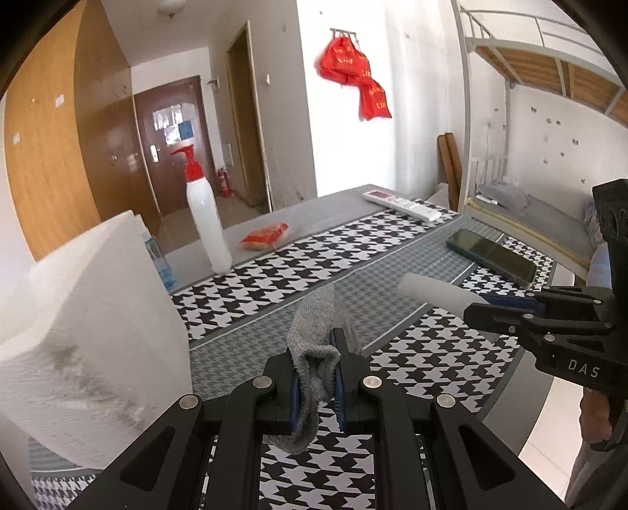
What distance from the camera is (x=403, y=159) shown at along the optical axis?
1.662 metres

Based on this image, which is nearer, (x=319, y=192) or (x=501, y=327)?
(x=501, y=327)

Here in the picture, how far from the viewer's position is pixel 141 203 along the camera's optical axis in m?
2.254

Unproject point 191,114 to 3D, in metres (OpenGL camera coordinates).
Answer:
(-1.800, 2.289, -2.592)

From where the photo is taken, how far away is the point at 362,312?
0.264 m

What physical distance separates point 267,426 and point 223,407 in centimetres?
1.7

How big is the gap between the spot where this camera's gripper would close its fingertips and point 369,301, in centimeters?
16.0

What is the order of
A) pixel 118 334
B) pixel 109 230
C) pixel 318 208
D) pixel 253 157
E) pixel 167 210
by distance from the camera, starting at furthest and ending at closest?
pixel 167 210
pixel 253 157
pixel 318 208
pixel 109 230
pixel 118 334

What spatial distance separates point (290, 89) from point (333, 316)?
5.113 ft

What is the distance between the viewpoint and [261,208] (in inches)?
106.04

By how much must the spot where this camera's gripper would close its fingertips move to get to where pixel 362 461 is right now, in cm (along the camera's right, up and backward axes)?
(3.5, -10.5, -0.6)

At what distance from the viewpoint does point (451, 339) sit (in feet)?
0.707

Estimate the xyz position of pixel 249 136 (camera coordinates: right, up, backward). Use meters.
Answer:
(-0.728, 1.503, -2.290)

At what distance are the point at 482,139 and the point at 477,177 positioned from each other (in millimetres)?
787

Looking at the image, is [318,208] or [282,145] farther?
[282,145]

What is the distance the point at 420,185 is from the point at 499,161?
2.553ft

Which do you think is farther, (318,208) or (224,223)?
(224,223)

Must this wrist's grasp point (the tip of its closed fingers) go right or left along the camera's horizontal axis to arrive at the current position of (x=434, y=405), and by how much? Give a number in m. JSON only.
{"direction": "right", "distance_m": 0.039}

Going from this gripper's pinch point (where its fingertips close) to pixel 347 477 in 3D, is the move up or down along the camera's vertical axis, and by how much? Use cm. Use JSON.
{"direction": "down", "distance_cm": 11.4}

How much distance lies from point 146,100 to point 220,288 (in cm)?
375.2

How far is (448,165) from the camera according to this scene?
189.6 centimetres

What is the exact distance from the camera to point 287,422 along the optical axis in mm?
65

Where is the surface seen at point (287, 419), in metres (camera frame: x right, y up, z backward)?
(-0.009, -0.046, -0.065)

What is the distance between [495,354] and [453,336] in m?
0.054

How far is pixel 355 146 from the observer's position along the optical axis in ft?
4.558

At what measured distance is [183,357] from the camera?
206 millimetres

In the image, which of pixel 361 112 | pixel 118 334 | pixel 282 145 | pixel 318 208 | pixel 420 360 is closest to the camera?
pixel 118 334
